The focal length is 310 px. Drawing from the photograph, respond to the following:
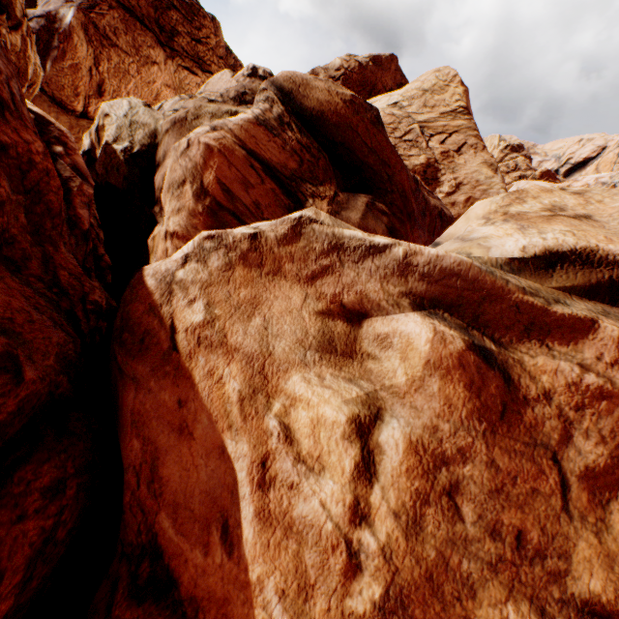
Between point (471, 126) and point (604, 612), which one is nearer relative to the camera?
point (604, 612)

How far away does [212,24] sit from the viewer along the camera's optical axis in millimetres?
30922

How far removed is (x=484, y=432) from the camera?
3.90m

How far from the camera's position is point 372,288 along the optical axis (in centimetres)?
484

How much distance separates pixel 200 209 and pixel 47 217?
9.85 ft

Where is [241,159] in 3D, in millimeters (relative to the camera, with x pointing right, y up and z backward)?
(-1878, 4142, -8523)

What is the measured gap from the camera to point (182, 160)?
8055 mm

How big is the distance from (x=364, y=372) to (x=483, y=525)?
2.31 meters

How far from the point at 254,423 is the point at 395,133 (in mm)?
38607

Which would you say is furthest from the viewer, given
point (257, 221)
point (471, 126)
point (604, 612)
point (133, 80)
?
point (471, 126)

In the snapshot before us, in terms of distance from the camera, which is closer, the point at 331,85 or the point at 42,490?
the point at 42,490

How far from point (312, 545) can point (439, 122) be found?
144ft

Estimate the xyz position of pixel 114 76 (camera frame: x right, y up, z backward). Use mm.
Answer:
(-15683, 18719, -24906)

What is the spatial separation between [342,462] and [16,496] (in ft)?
12.6

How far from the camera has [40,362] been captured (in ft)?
13.8

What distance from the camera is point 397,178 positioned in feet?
36.6

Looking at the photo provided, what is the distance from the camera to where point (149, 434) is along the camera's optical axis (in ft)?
15.4

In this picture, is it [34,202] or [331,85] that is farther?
[331,85]

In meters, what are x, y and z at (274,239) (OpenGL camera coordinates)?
(-0.62, 1.23, -5.42)

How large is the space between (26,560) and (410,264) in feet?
19.6

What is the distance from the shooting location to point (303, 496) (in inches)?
163

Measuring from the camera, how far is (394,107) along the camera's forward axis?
38625 millimetres

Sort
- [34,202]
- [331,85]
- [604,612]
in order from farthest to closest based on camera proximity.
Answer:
1. [331,85]
2. [34,202]
3. [604,612]
